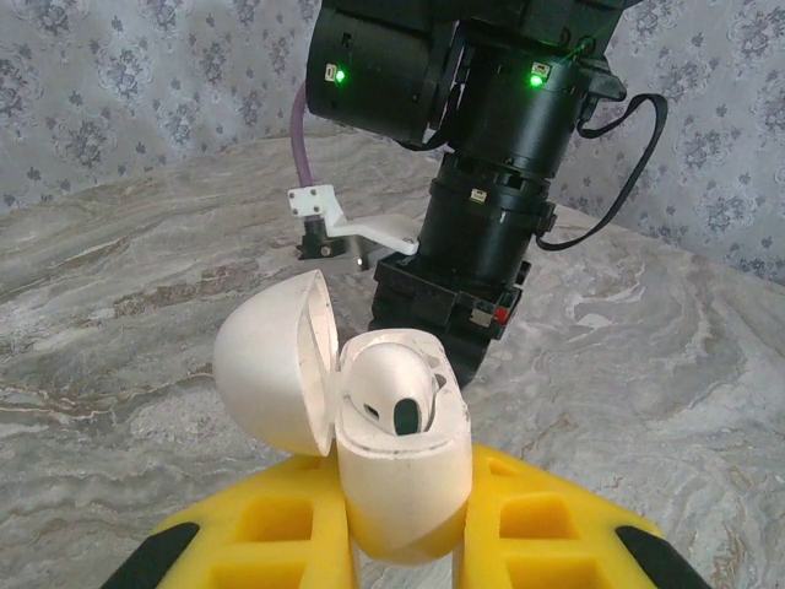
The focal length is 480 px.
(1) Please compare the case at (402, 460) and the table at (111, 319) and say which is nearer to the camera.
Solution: case
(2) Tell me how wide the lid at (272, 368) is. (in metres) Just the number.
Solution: 0.019
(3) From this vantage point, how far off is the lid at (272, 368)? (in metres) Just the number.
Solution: 0.063
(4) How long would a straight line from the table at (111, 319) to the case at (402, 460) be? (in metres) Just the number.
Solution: 0.358
